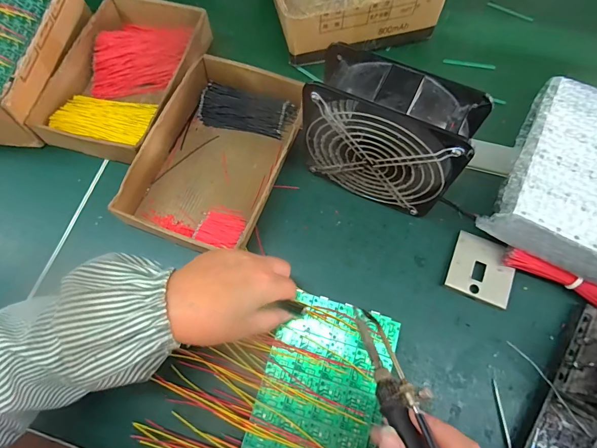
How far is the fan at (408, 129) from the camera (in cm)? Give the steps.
Opposite edges: (301, 95), (473, 157)
Physical size ≈ 18.1 cm
Apparent size = sqrt((473 - 301)^2 + (157 - 95)^2) = 183 px
Focal length ≈ 360 px
Distance = focal length * physical size / apparent size = 360 * 18.1 / 183 = 35.6 cm
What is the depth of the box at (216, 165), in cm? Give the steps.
Opposite edges: (249, 65), (170, 240)
Physical size ≈ 22.4 cm
Apparent size = sqrt((249 - 170)^2 + (240 - 65)^2) = 192 px
Distance = focal length * physical size / apparent size = 360 * 22.4 / 192 = 42.0 cm
